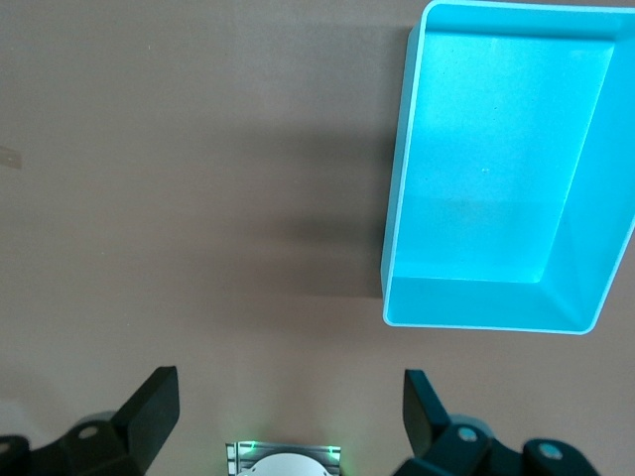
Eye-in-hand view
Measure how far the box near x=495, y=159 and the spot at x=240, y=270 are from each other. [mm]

The Euclidean distance from the box near x=495, y=159 to the spot at x=240, y=270 measures 352mm.

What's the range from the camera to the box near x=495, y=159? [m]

The camera sees the box near x=495, y=159 at a depth of 0.458m.

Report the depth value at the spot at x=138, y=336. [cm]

The camera is separated from the spot at x=138, y=336 by 56.5cm.

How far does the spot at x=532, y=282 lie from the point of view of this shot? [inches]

Relative to the camera, the spot at x=532, y=282 sits at a depth of 20.5in.

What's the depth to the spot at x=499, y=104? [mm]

The spot at x=499, y=104 appears at a camera distance of 434mm.

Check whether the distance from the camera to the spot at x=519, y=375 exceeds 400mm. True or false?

true

